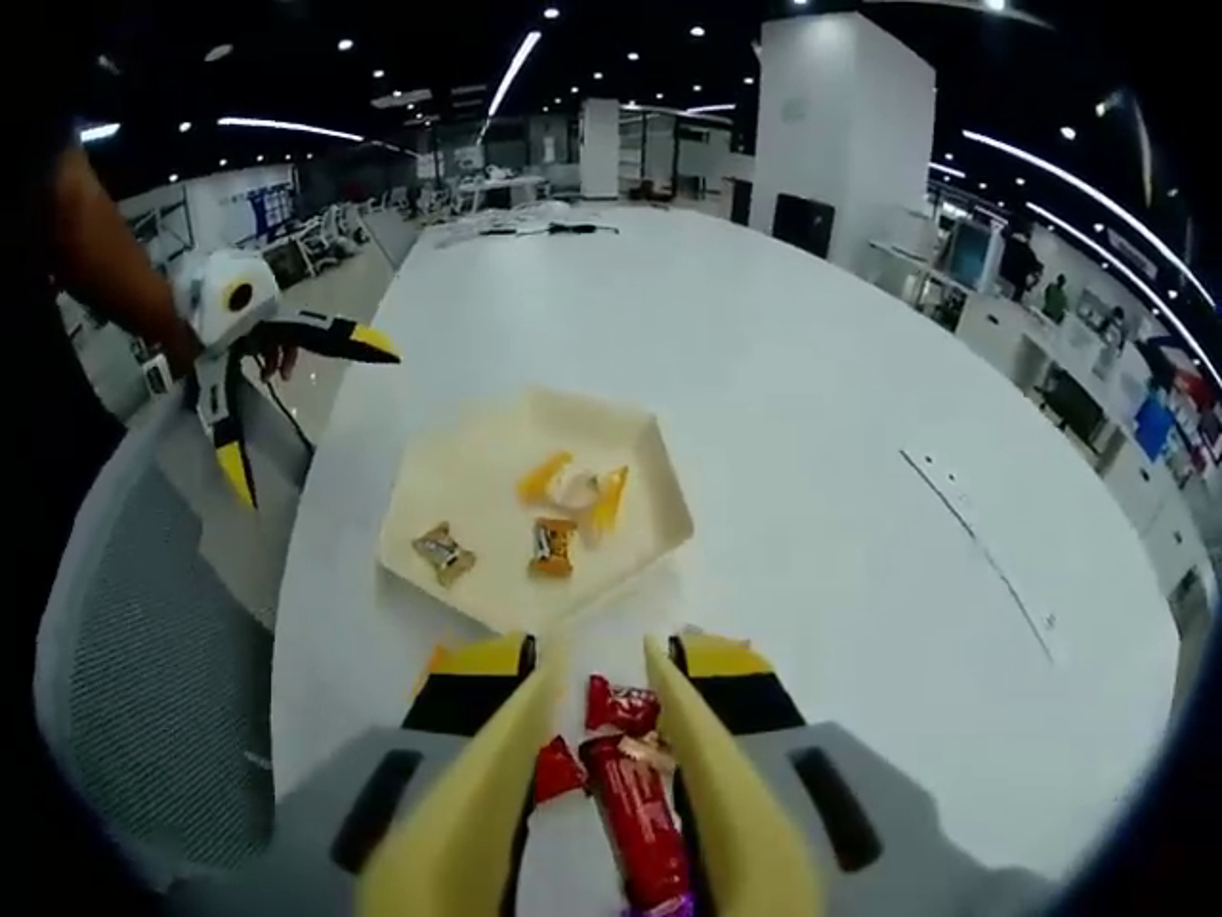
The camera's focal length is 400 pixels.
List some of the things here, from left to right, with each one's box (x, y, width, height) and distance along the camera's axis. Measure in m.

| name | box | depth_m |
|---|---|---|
| beige octagonal tray | [380, 390, 313, 244] | 0.306 |
| brown wrapped candy | [412, 522, 65, 66] | 0.236 |
| brown wrapped candy | [529, 518, 48, 61] | 0.251 |
| small red wrapped candy | [535, 736, 51, 70] | 0.147 |
| white pillar | [580, 99, 41, 102] | 4.542 |
| red candy bar | [586, 674, 75, 63] | 0.172 |
| brown wrapped candy | [619, 732, 59, 44] | 0.154 |

